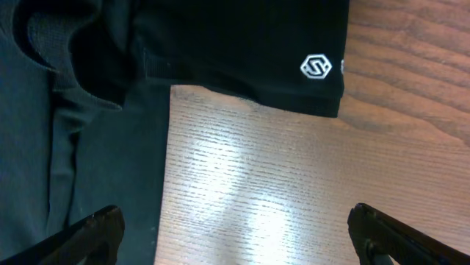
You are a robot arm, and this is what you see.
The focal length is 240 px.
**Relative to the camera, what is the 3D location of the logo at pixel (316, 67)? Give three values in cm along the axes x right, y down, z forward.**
5.3, -4.4, 15.9

